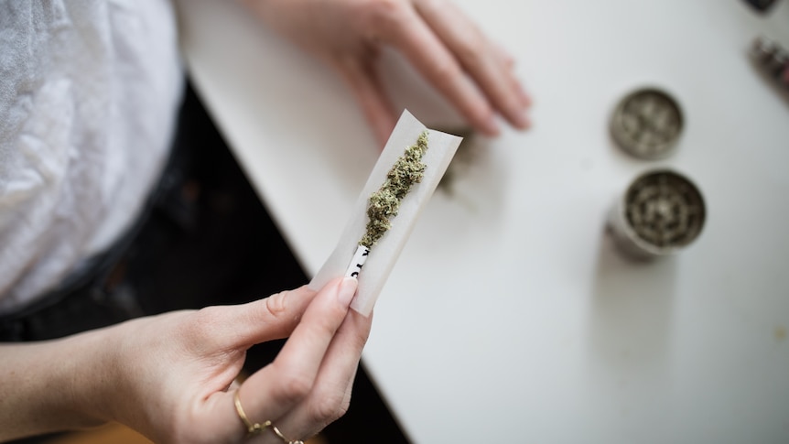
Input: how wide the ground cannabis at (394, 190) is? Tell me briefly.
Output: 12 millimetres wide.
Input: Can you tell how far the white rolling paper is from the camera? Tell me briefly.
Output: 253 millimetres.
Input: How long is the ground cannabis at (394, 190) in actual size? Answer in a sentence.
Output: I'd say 62 millimetres.
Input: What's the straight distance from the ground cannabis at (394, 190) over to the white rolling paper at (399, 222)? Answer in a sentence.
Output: I get 15 millimetres.
